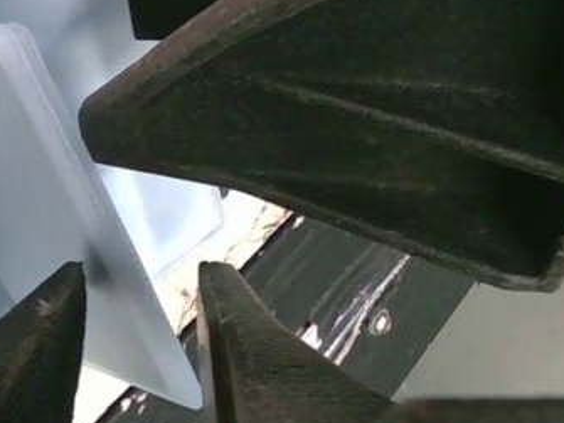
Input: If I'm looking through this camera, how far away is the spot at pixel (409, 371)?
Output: Estimated at 359 millimetres.
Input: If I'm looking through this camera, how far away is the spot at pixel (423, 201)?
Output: Estimated at 122 millimetres.
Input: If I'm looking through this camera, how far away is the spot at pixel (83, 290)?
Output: Estimated at 138 millimetres.
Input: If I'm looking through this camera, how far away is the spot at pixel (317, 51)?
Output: Estimated at 105 millimetres.
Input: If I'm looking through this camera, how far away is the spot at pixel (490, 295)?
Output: Estimated at 404 millimetres.
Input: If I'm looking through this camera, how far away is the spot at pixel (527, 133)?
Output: Estimated at 105 millimetres.
